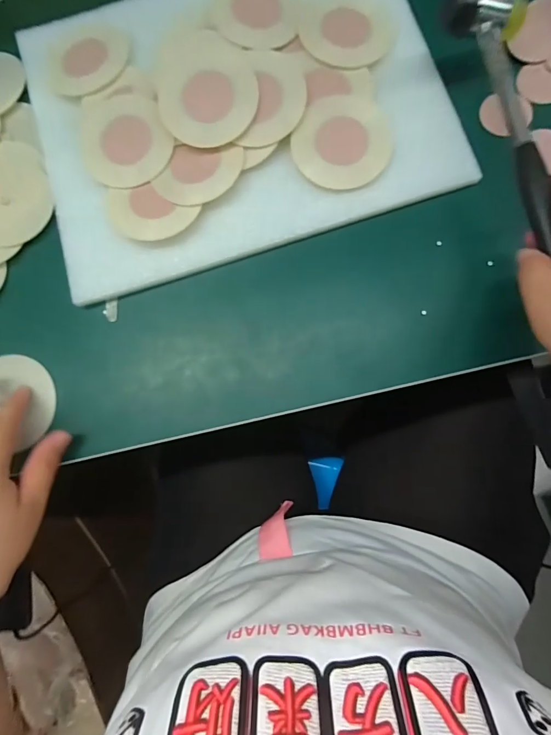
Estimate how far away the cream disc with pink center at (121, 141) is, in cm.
34.7
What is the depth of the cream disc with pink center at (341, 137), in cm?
33.4
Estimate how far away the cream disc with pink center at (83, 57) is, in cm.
36.7
